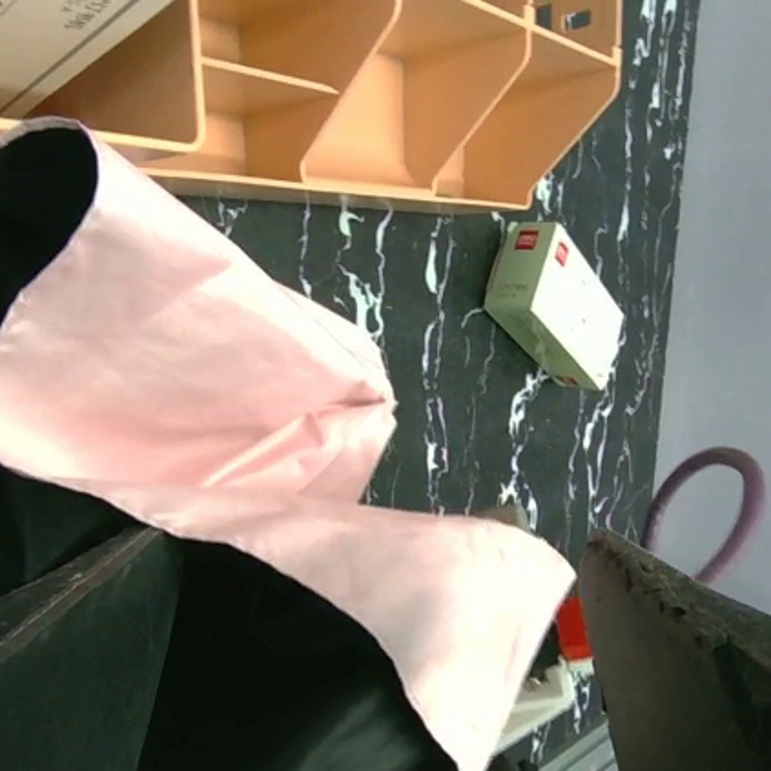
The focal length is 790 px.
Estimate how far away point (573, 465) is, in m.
0.573
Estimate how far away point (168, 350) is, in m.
0.161
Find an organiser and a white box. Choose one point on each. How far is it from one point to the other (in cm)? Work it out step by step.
Organiser: pixel (412, 104), depth ≈ 34.2 cm
White box: pixel (551, 305), depth ≈ 44.9 cm
Gap across the image ≈ 10.7 cm
Depth gap = 44.9 − 34.2 = 10.7 cm
Straight-line distance = √(gap across the image² + depth gap²) = √(10.7² + 10.7²) = 15.1 cm
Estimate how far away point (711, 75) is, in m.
0.672
